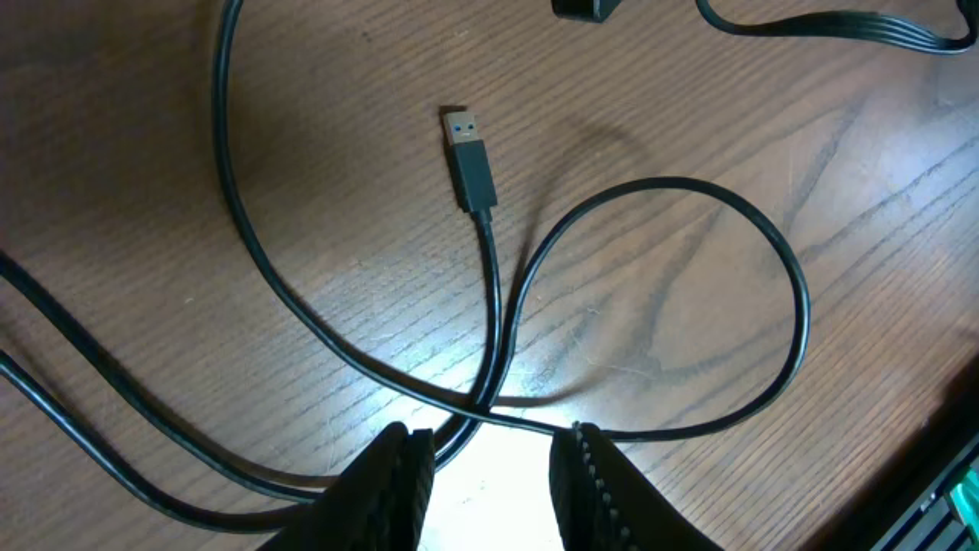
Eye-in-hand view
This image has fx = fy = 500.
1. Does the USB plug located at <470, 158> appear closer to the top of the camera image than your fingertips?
Yes
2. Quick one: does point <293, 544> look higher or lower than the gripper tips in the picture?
Lower
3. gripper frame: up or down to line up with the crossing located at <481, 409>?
Down
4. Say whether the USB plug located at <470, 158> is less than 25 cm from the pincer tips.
Yes
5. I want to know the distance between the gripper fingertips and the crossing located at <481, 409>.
12 cm
